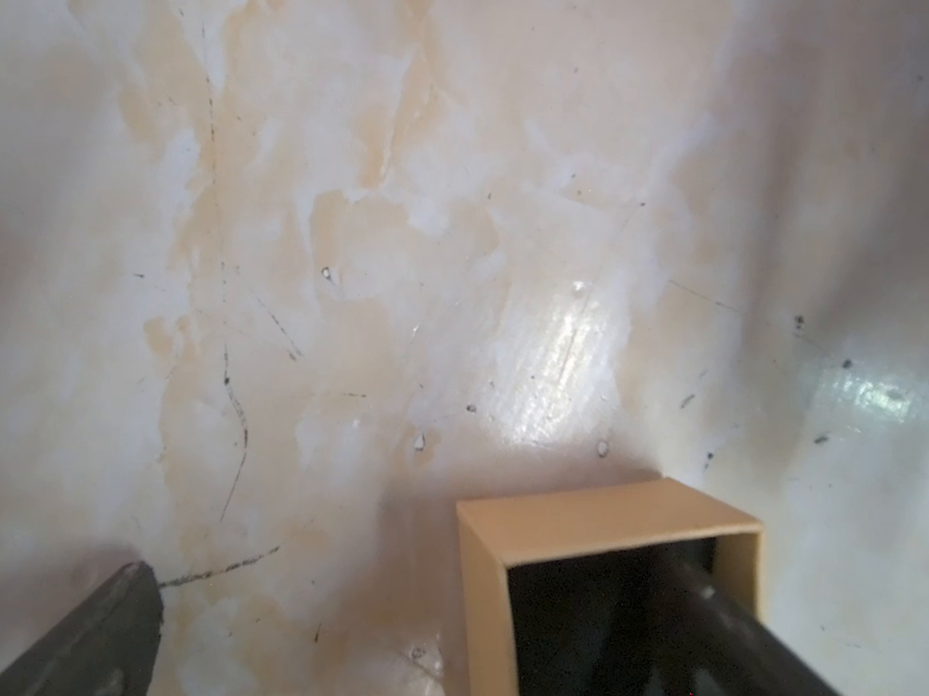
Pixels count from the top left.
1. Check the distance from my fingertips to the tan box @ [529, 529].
My estimate: 1.0 inches.
